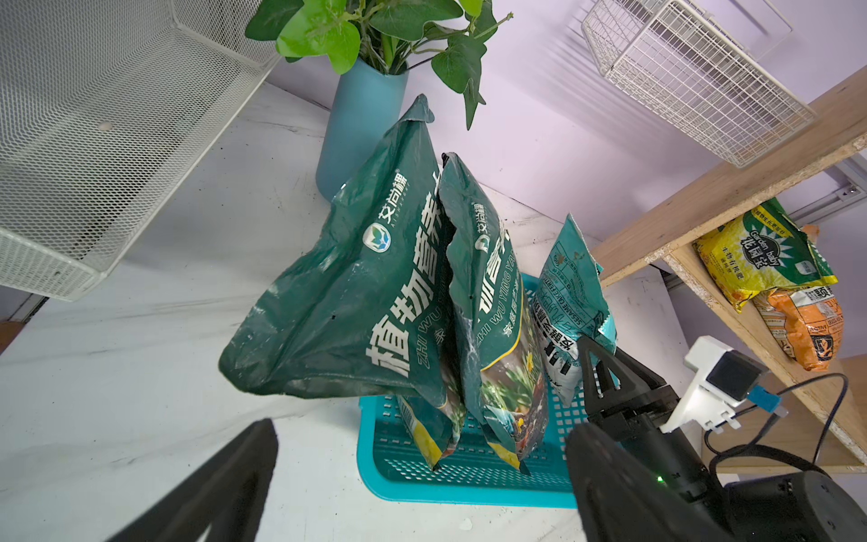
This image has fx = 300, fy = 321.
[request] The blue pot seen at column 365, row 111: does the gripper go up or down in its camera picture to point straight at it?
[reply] Up.
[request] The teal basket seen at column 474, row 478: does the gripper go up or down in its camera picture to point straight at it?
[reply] Down.
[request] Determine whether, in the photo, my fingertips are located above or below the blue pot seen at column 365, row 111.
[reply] Below.
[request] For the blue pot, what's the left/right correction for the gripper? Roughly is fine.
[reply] Left by 8 cm.
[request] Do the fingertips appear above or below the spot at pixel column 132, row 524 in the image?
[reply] Above.
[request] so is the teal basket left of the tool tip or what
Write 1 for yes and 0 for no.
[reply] 0
